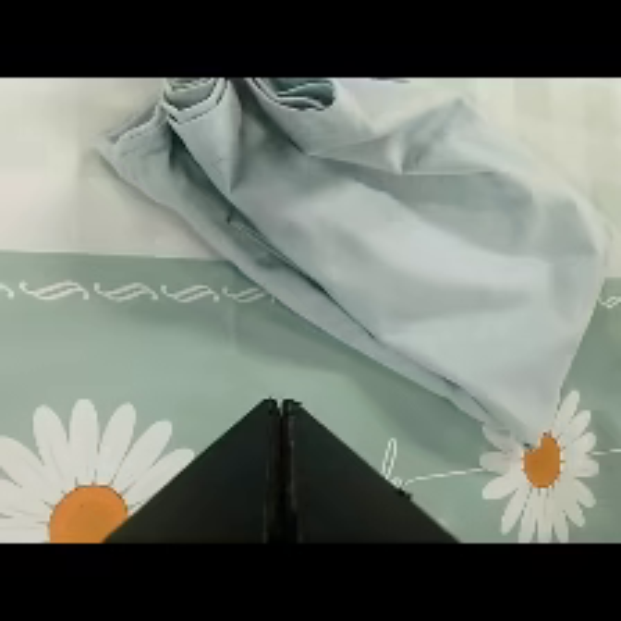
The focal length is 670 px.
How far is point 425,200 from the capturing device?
0.41m

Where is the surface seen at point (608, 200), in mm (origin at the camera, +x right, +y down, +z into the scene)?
(254, -96, 530)

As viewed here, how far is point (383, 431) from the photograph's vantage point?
16.04 inches

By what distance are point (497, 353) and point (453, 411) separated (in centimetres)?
4.8

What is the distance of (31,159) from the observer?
32.2cm

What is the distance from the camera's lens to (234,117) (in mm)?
356

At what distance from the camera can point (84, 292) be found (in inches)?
12.94

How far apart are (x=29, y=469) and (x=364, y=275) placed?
0.678 feet

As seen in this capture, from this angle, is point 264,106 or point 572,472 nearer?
point 264,106

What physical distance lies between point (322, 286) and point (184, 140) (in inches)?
4.48

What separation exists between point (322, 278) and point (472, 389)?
0.12 meters

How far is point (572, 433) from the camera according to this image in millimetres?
488

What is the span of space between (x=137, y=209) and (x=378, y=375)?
0.17 m

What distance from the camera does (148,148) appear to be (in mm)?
351

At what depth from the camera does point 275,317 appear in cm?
37.9

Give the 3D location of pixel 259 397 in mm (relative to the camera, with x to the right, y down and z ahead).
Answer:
(-17, 42, 369)

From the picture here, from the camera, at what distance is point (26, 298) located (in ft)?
1.03

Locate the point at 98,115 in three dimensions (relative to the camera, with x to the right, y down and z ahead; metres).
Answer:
(-0.097, -0.106, 0.340)

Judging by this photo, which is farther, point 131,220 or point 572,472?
point 572,472

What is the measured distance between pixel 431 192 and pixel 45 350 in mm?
243

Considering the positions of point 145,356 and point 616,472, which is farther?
point 616,472
